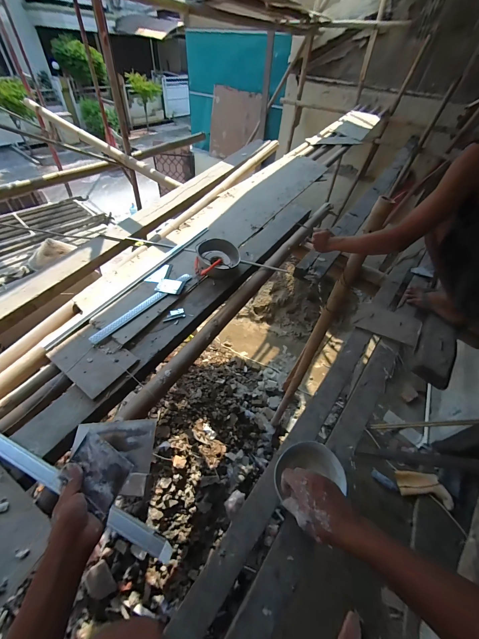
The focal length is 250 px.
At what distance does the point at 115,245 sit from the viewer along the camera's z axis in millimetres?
1188

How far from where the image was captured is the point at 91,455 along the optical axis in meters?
0.448

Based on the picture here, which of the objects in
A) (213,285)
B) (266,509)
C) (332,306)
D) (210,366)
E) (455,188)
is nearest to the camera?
(266,509)

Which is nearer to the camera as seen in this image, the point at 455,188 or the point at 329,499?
the point at 329,499

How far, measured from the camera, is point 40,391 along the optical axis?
0.780 m

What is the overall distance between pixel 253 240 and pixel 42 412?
3.664ft

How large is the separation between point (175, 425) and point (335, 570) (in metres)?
1.574

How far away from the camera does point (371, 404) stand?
0.769 meters

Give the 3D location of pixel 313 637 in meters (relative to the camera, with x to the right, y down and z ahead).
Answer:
(0.490, 2.111, 1.666)

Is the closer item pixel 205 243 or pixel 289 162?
pixel 205 243

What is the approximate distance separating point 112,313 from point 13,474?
52.7 centimetres

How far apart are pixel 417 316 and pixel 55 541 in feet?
4.004

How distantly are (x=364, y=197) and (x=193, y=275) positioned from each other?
1.622m

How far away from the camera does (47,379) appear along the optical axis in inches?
31.98

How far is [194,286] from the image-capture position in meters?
1.058

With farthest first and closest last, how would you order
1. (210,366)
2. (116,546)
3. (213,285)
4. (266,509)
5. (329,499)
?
1. (210,366)
2. (116,546)
3. (213,285)
4. (266,509)
5. (329,499)

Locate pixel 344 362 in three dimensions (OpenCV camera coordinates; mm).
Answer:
(364, 149, 869)

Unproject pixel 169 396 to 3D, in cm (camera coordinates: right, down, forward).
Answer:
(-57.6, 63.1, 205.1)

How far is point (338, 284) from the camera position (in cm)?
135.4

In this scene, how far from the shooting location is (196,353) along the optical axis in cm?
91.4

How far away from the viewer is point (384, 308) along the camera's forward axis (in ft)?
3.396

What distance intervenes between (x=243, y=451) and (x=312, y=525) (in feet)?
6.818

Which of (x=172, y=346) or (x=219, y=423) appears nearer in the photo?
(x=172, y=346)
